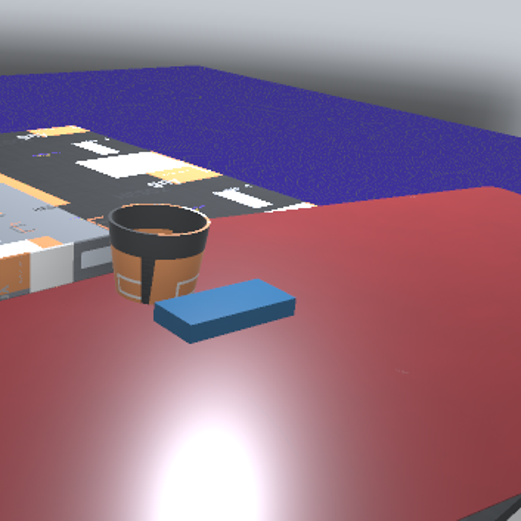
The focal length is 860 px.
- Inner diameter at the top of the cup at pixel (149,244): 5 centimeters
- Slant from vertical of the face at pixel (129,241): 7°
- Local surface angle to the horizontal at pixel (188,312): 1°
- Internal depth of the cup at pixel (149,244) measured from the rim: 4 centimeters
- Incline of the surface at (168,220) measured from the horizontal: 83°
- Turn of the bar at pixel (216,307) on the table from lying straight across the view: 42°
